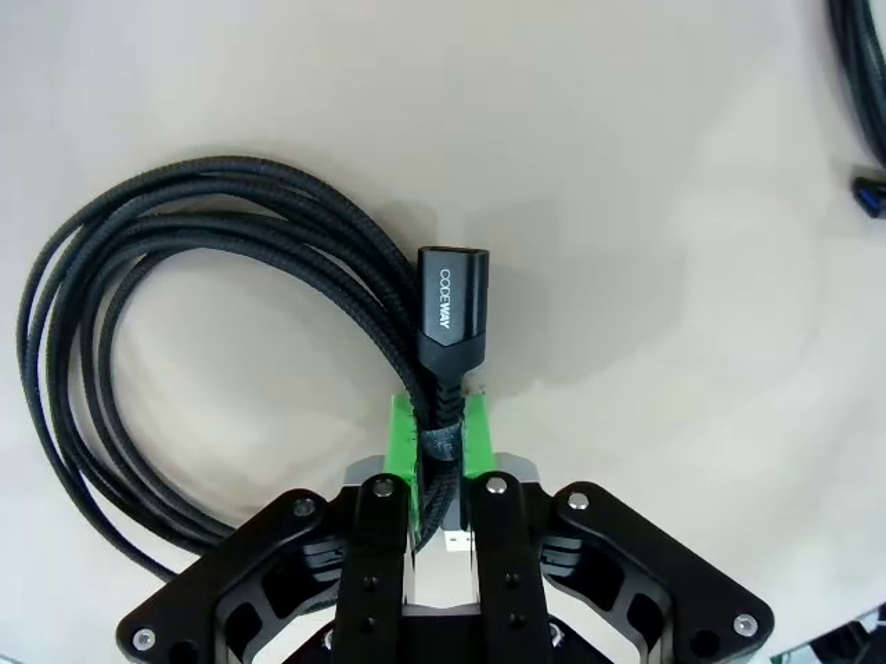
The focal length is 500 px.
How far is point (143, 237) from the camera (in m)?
0.12
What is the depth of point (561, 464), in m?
0.17
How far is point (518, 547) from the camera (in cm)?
9.2
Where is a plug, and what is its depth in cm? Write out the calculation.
Location: (453, 273)
Endpoints: (418, 336), (485, 337)
Span in pixels = √((485 - 418)² + (337 - 336)²) = 67 px
Real span ≈ 1.7 cm
Depth = focal length · real span / span in pixels = 500 · 1.7 / 67 = 12.7 cm
